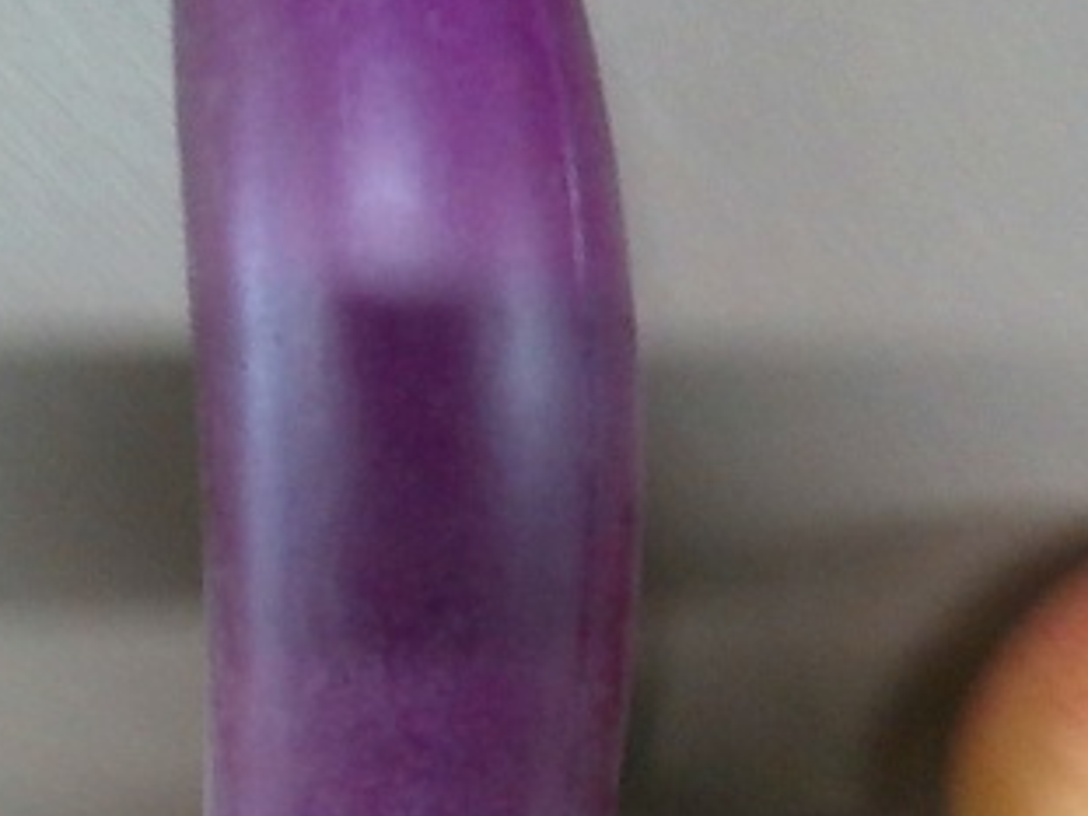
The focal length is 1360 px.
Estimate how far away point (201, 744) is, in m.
0.157
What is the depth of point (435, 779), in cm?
10.9
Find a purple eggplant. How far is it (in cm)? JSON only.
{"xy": [418, 344], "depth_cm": 10.0}
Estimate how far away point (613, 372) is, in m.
0.109
